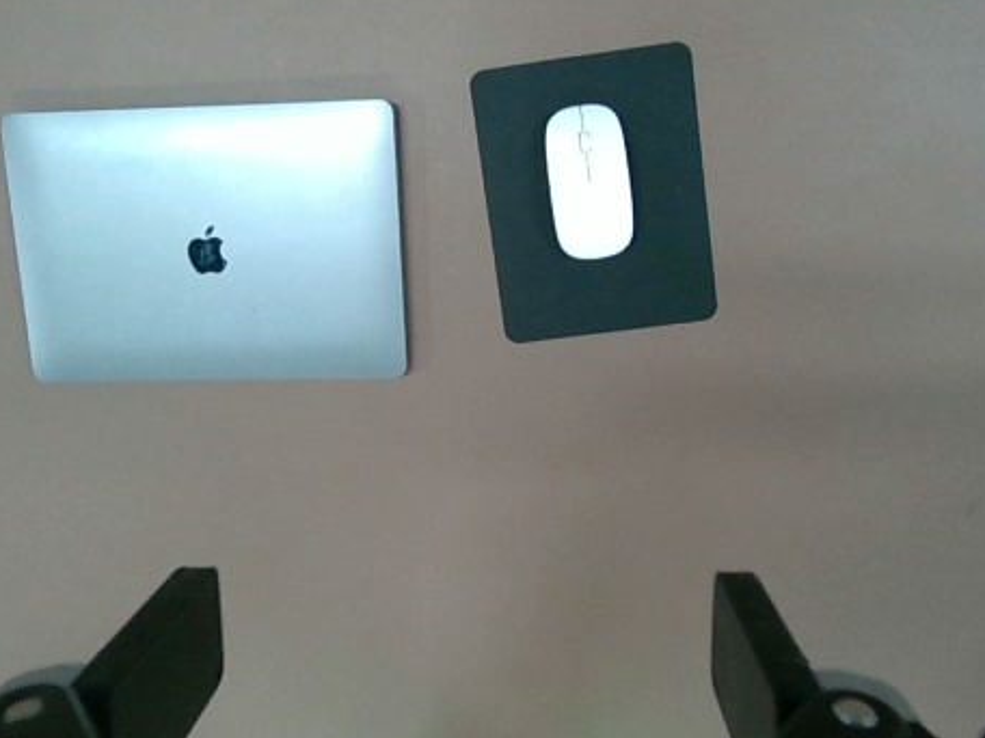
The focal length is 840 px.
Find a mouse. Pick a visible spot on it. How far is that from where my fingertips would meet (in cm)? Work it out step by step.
Where the fingertips would meet: pixel (466, 614), depth: about 16.4 cm
Mouse: pixel (586, 147), depth: about 60.7 cm
Ahead = object depth - fingertip depth = 60.7 - 16.4 = 44.3 cm
Right of the fingertips: about 5.9 cm
Down from the fingertips: about -17.1 cm
Total distance = sqrt(ahead^2 + right^2 + down^2) = sqrt(44.3^2 + 5.9^2 + (-17.1)^2) = 47.9 cm
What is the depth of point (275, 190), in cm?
63.3
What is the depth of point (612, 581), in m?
0.682
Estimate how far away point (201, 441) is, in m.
0.677
